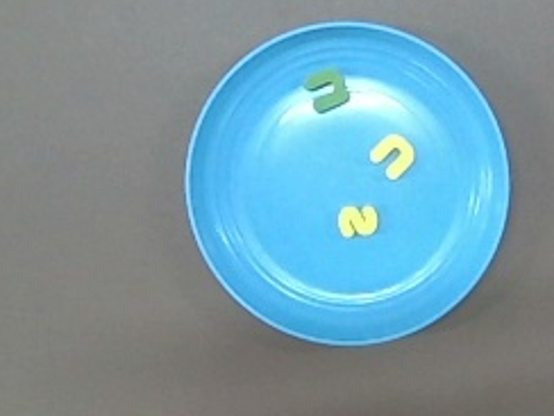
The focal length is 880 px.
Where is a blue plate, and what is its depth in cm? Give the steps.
Position in the image: (264, 194)
Opposite edges: (233, 68), (462, 298)
Span in the image = sqrt((462 - 233)^2 + (298 - 68)^2) = 325 px
Real span: about 19.8 cm
Distance = focal length * real span / span in the image = 880 * 19.8 / 325 = 53.6 cm
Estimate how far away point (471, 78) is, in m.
0.549
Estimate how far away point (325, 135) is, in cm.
54.9
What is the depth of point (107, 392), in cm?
58.6
